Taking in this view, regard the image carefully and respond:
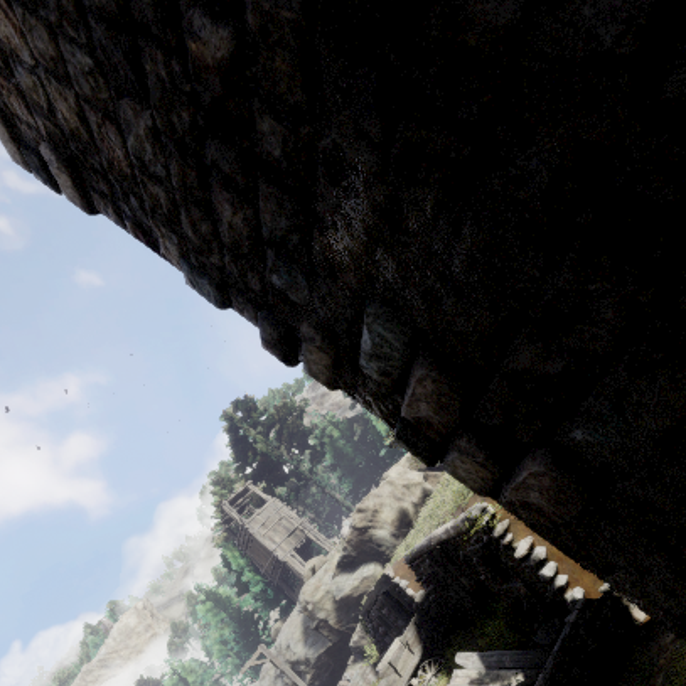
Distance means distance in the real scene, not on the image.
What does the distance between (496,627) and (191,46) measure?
43.8 feet

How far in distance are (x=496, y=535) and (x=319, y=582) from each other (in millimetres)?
22227

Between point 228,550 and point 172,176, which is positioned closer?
point 172,176

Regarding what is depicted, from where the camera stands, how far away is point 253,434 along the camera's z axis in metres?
44.8

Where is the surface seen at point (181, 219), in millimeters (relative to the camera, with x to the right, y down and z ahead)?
(-1149, -860, 4028)

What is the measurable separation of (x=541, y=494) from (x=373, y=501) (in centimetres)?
2642

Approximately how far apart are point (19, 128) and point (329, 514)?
68083 millimetres

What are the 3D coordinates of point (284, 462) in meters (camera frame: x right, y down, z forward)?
(-4.89, 10.33, 45.34)

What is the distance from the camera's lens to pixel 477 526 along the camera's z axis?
952cm

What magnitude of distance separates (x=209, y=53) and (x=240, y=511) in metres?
41.8

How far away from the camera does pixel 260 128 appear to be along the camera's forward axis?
280 centimetres

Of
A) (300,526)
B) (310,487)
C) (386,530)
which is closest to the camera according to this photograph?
(386,530)

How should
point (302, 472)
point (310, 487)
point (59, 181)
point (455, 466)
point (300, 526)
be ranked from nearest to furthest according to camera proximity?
point (455, 466) → point (59, 181) → point (300, 526) → point (302, 472) → point (310, 487)

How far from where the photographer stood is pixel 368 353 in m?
3.36

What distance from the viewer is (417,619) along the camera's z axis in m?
16.4

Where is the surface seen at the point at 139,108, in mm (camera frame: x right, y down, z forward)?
(-1217, -1391, 3448)

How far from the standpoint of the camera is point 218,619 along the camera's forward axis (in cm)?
5333

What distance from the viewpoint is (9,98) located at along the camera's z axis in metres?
4.68

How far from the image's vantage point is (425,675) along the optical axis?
14.9 meters

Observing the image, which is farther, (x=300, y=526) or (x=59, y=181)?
(x=300, y=526)

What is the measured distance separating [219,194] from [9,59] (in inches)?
83.9

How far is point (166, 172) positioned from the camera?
3.73 metres

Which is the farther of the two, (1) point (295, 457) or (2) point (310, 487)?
(2) point (310, 487)
